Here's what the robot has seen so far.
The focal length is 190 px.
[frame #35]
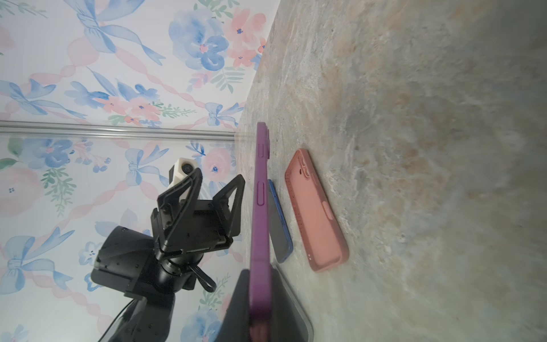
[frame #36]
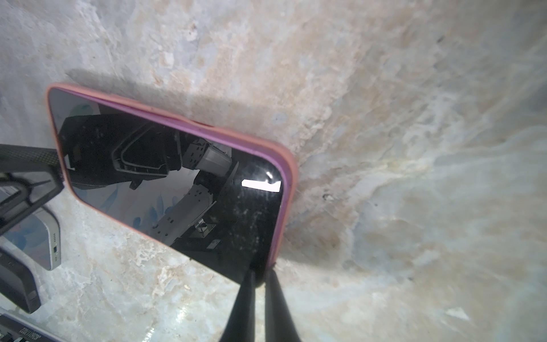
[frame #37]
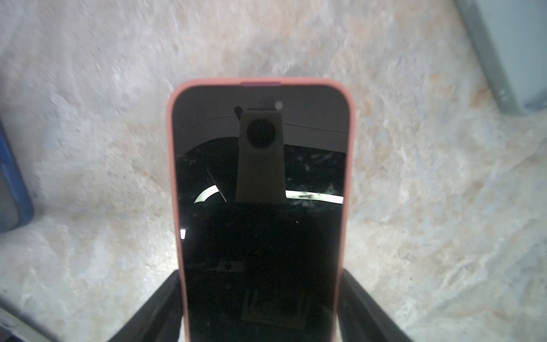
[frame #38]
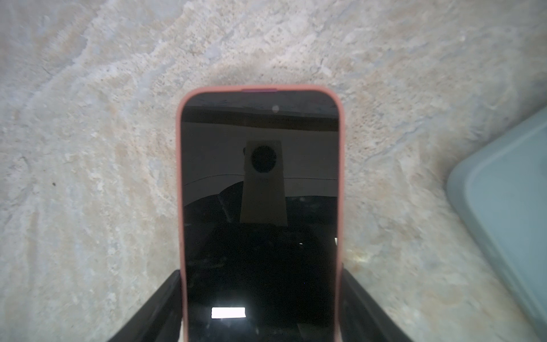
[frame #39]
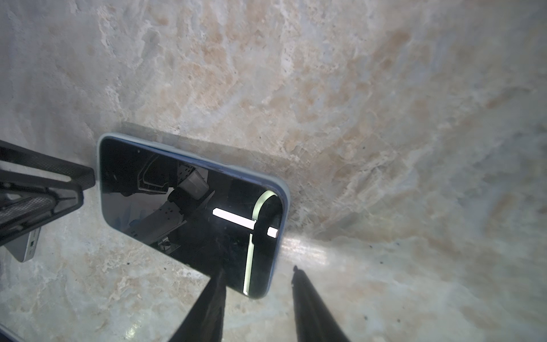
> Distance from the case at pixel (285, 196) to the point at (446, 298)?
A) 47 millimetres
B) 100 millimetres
B)
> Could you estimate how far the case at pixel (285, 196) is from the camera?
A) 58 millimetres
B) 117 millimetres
B)
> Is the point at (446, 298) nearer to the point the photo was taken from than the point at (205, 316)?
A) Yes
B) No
B)
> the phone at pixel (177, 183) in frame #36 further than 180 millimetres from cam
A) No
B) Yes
A)
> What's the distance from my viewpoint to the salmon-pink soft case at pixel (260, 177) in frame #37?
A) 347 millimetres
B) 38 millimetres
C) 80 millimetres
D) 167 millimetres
C)
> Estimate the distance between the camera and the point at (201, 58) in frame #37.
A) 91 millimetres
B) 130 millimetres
B)
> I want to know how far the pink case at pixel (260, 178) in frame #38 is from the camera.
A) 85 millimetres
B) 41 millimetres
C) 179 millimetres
A)
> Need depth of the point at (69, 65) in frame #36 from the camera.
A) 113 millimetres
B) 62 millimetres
A)
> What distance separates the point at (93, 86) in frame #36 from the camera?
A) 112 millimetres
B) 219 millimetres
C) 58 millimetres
A)
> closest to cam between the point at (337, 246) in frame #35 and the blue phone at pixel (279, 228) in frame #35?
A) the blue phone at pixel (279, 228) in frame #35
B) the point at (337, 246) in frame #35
B)
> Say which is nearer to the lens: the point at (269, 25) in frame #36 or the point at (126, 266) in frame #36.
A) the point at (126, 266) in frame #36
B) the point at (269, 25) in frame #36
B)
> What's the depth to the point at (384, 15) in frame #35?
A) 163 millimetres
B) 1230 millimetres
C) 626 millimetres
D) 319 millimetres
A)
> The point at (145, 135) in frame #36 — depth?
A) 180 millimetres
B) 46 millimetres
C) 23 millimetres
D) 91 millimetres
D)
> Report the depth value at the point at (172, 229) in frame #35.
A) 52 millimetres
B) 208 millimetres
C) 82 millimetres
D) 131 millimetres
B)
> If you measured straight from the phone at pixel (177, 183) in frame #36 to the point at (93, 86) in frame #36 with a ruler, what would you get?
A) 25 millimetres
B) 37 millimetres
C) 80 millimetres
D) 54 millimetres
C)
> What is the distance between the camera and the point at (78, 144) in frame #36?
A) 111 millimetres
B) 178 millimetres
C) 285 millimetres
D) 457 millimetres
A)
